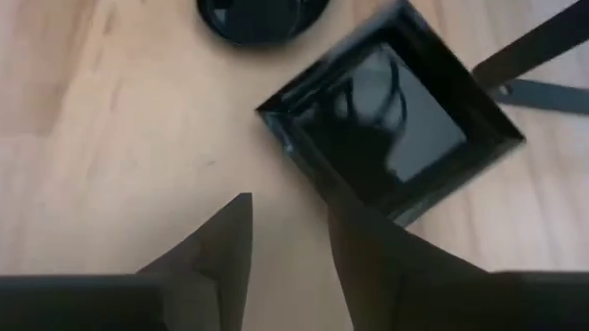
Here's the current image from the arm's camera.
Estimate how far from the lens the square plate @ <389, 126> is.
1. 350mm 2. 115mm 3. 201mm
2
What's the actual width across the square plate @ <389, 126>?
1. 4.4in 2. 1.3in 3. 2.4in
3
